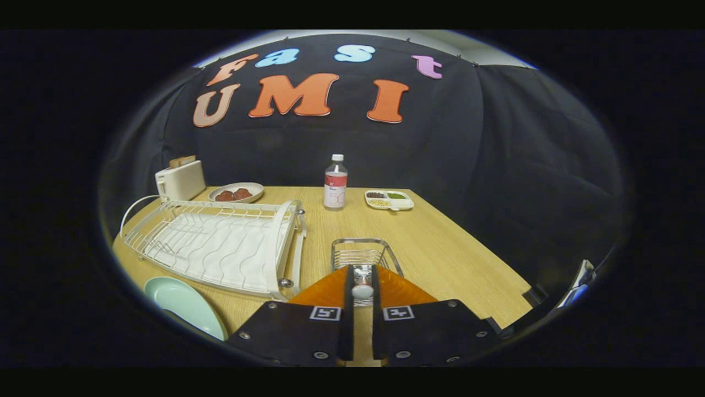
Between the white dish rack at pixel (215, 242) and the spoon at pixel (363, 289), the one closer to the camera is the spoon.
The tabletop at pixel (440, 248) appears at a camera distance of thirty-five centimetres.
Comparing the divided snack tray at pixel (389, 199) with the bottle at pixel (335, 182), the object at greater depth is the divided snack tray.
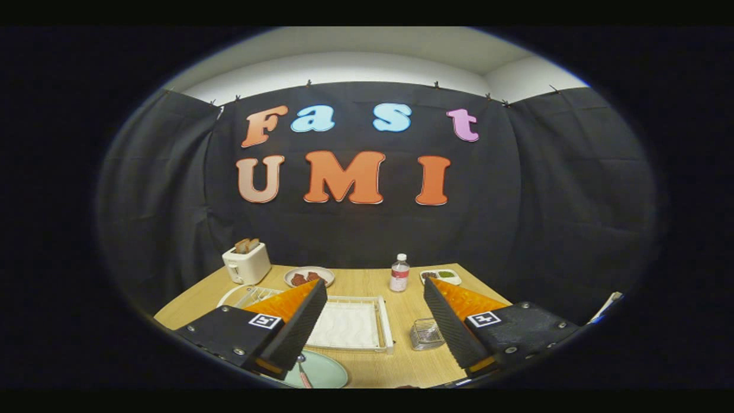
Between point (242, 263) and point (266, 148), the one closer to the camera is point (242, 263).
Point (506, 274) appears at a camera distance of eighty-five centimetres.
